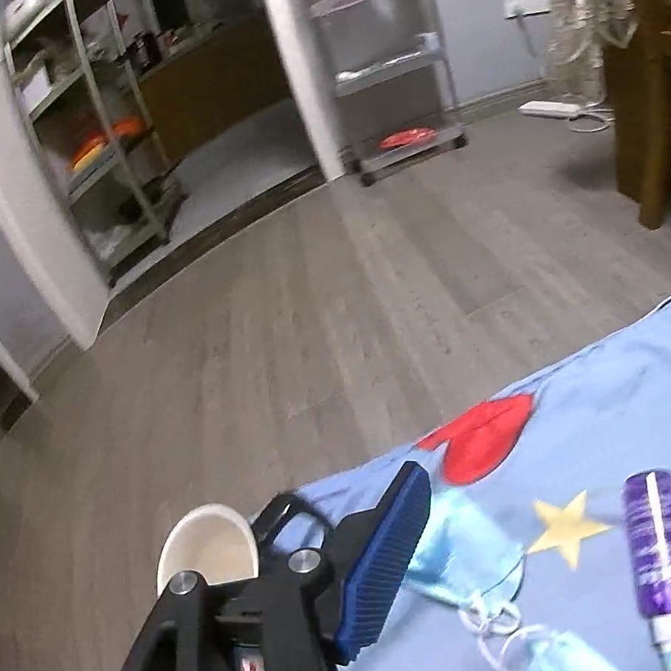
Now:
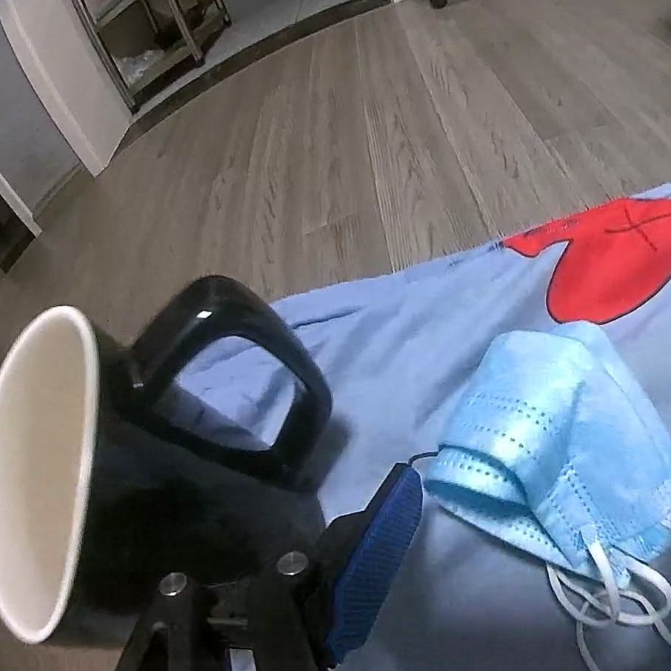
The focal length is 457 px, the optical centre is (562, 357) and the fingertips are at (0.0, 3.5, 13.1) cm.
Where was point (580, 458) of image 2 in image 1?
[456, 551]
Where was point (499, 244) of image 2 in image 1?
[416, 445]
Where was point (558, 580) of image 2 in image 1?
[464, 613]
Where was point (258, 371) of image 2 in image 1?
[302, 527]
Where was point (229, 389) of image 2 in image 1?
[284, 538]
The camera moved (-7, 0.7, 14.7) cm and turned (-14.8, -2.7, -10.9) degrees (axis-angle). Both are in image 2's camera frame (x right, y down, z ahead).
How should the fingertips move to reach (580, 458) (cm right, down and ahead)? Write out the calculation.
In image 1: (456, 551)
Lens distortion: too large to triangulate
Depth ≈ 12.6 cm
Right of the camera = (x − centre x) × depth / focal length = (580 − 562) × 12.6 / 457 = 0.5 cm
Down from the camera = (y − centre y) × depth / focal length = (458 − 357) × 12.6 / 457 = 2.8 cm
Offset = (right, down, depth) − fingertips = (0.5, 2.8, 12.6) − (0.0, 3.5, 13.1) = (0.5, -0.7, -0.5) cm
Would the fingertips close on that exact spot? yes
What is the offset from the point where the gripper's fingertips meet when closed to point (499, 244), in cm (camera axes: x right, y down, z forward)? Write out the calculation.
In image 1: (416, 445)
Lens distortion: too large to triangulate
Depth ≈ 18.3 cm
Right of the camera ≈ -2.6 cm
Down from the camera ≈ -4.7 cm
Offset = (right, down, depth) − fingertips = (-2.6, -4.7, 18.3) − (0.0, 3.5, 13.1) = (-2.6, -8.2, 5.2) cm
Would the fingertips close on that exact spot? no
